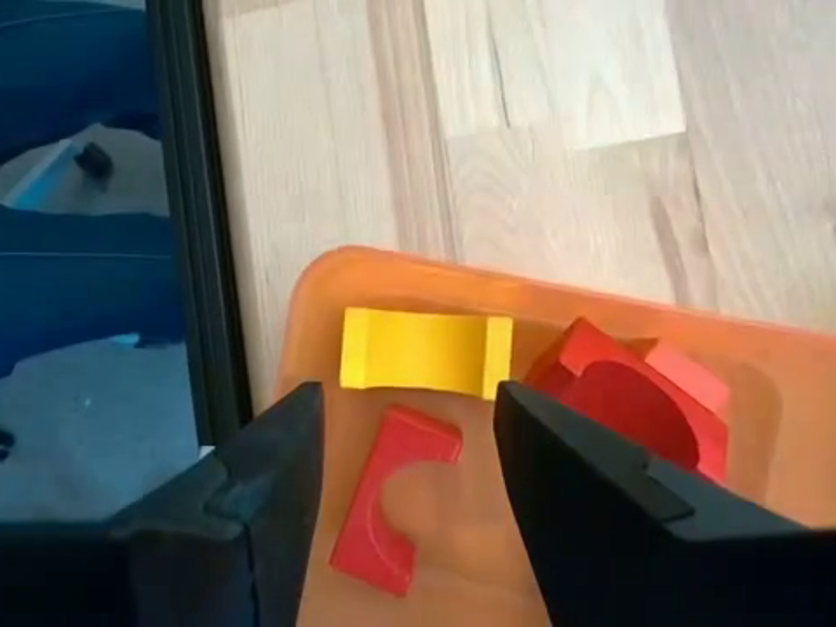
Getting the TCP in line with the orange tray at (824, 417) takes 6.4 inches right and 2.2 inches down.
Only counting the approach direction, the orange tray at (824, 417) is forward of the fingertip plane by 3.4 inches.
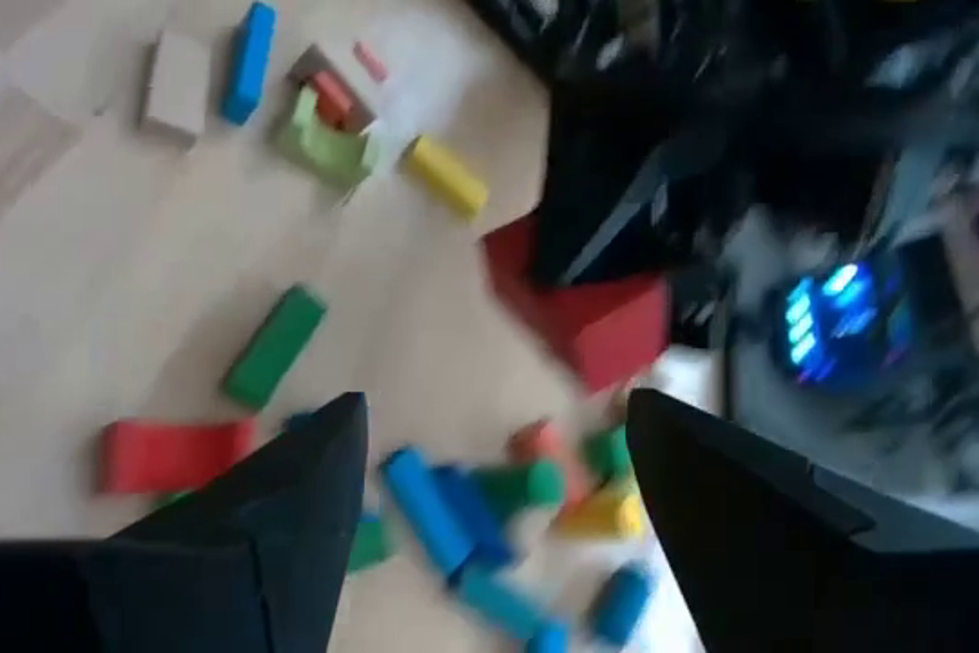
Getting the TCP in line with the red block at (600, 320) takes 1.4 inches right and 0.0 inches up.
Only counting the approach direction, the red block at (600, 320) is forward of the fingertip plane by 2.2 inches.
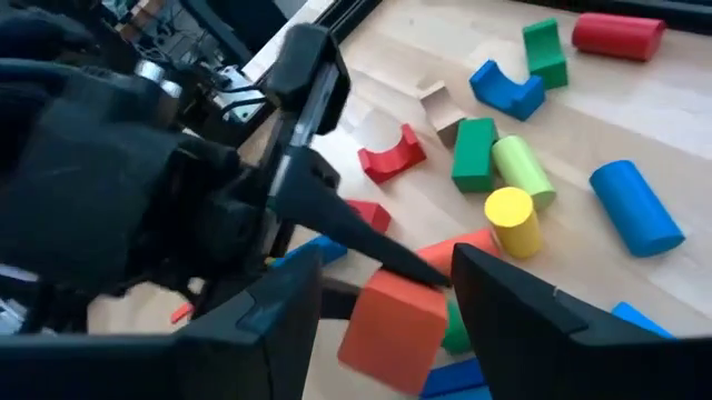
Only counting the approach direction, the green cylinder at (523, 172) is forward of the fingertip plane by 6.9 inches.
